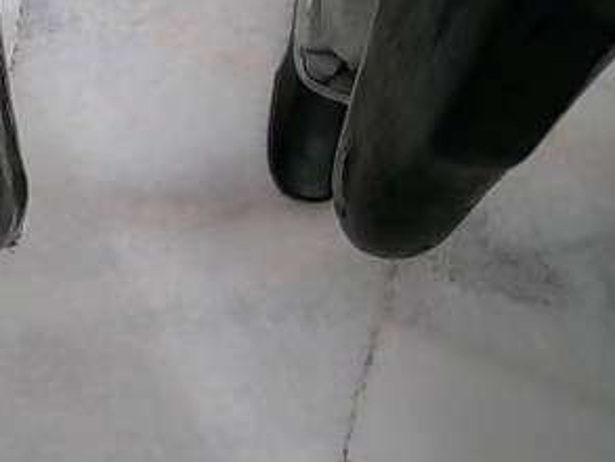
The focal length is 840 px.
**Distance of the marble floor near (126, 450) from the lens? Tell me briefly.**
About 61.1 centimeters.

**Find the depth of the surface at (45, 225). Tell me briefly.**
About 61.3 centimeters from the camera.

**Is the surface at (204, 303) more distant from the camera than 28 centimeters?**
Yes.

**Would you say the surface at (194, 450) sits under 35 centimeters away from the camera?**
No.

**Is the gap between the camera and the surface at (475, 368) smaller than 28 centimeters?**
No.

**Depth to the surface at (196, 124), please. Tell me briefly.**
About 61.8 centimeters.

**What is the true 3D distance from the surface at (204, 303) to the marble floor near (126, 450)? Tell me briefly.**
About 12.6 centimeters.

